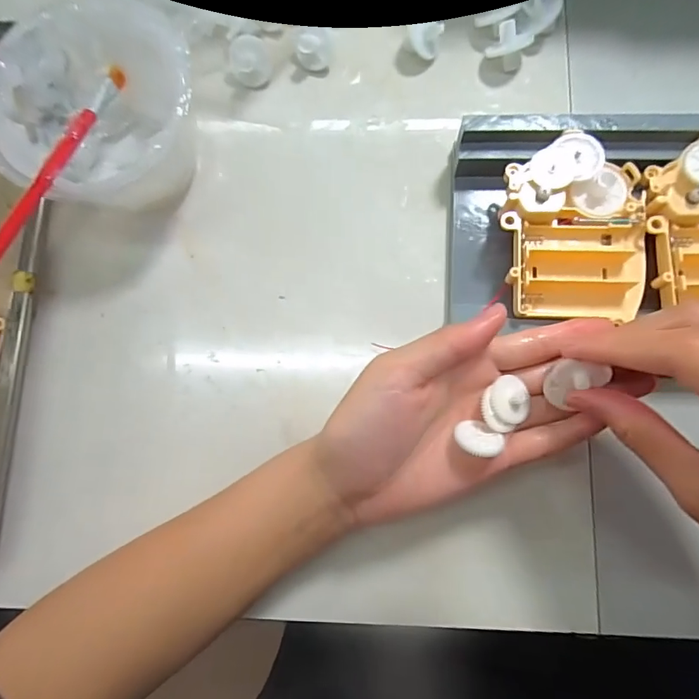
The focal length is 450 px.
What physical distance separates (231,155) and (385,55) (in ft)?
0.398

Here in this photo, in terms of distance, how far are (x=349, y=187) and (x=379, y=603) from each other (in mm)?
249

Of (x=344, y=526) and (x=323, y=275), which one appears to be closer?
(x=344, y=526)

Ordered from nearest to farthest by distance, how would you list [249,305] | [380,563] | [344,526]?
[344,526], [380,563], [249,305]

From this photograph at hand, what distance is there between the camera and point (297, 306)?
0.918 ft

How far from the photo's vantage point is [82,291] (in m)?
0.286

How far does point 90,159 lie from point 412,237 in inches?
8.34

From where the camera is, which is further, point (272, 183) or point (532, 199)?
point (272, 183)

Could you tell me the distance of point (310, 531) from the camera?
0.215 meters

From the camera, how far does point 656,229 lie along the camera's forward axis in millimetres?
235

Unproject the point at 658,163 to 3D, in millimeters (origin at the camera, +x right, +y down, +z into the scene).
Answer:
(166, -100, 245)

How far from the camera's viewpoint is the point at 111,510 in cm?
27.5

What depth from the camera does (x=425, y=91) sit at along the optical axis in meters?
0.296

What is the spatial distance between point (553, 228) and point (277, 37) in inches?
8.73

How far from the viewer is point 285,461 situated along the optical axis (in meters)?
0.216

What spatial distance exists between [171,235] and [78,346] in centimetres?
8.9

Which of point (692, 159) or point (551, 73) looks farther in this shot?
point (551, 73)

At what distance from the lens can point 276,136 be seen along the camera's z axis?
0.294 meters

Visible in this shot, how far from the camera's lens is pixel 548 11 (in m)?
0.278

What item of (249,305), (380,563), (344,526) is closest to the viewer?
(344,526)

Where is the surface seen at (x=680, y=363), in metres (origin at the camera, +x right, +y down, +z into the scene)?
(0.113, 0.005, 0.155)

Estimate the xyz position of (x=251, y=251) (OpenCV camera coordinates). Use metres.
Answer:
(-0.062, -0.062, 0.287)

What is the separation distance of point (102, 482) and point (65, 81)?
0.243 m
